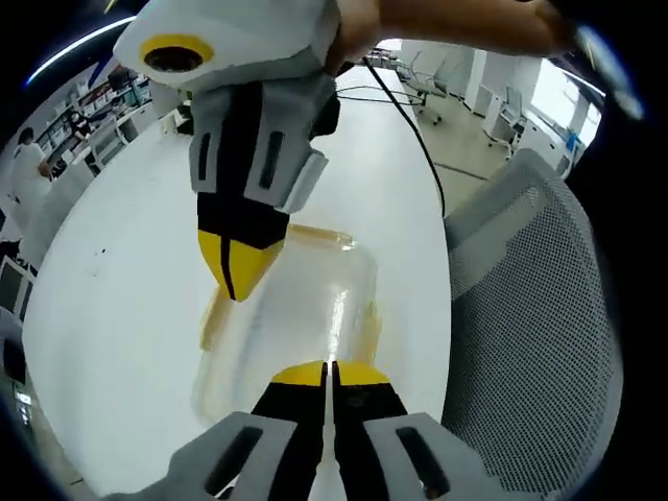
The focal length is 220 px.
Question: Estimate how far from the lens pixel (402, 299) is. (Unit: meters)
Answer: 0.224 m

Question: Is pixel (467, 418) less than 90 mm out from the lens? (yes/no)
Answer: no

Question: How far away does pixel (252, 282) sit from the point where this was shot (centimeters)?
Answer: 11.8 cm

